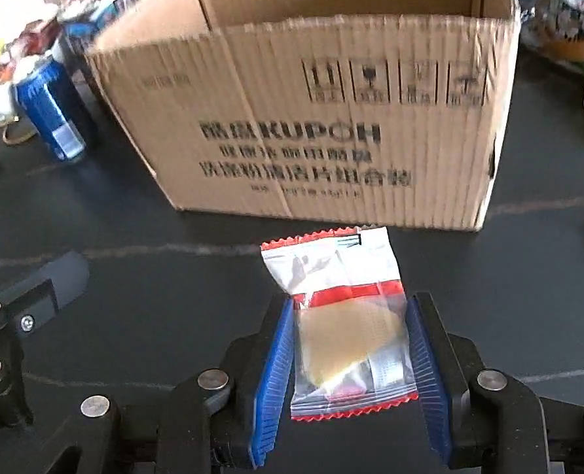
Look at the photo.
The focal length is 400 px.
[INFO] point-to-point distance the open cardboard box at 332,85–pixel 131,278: 20.9 cm
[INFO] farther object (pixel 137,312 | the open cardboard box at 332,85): Pixel 137,312
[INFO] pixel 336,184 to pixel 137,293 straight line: 16.6 cm
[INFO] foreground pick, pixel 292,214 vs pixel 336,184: Pixel 336,184
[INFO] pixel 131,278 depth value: 29.1 cm
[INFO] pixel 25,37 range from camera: 43.9 cm
